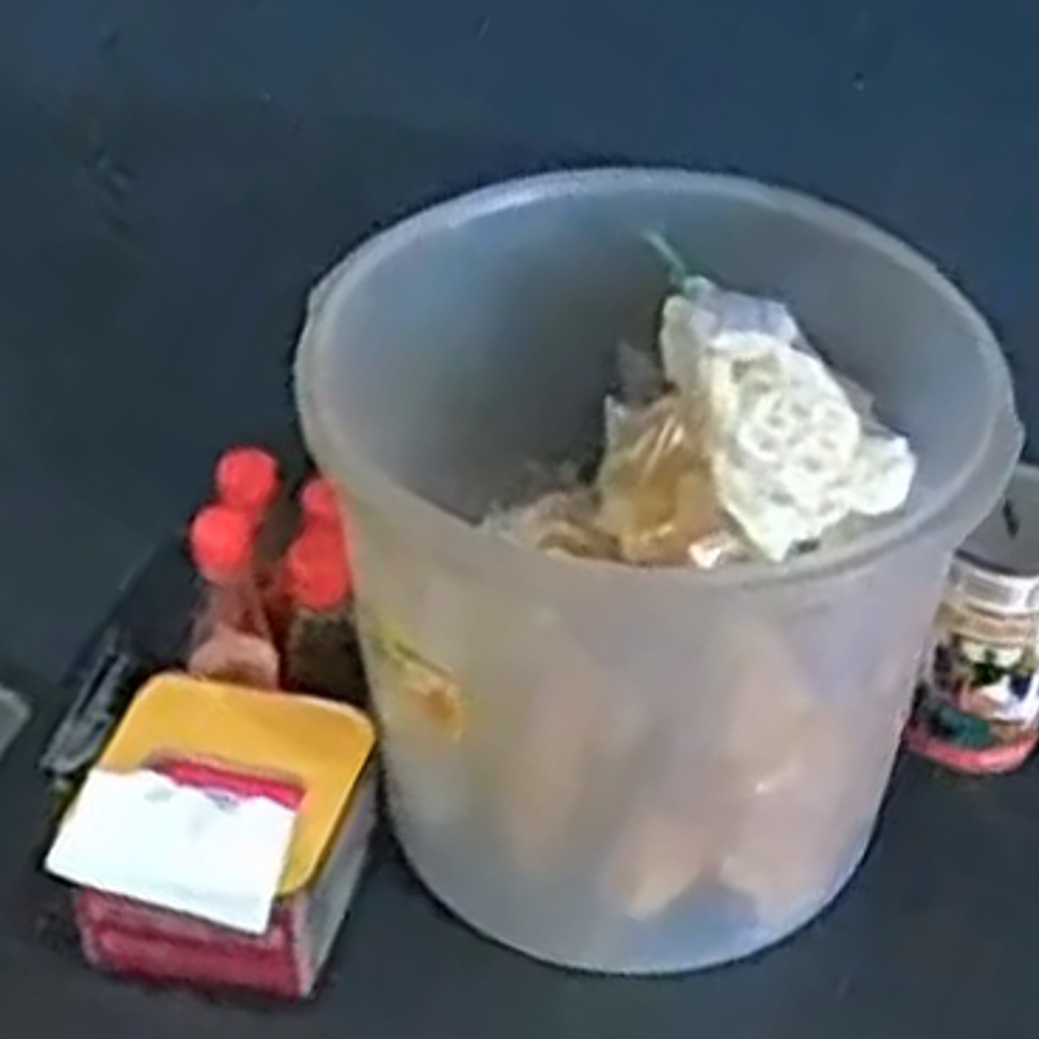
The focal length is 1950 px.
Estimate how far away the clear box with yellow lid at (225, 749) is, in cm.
85.8
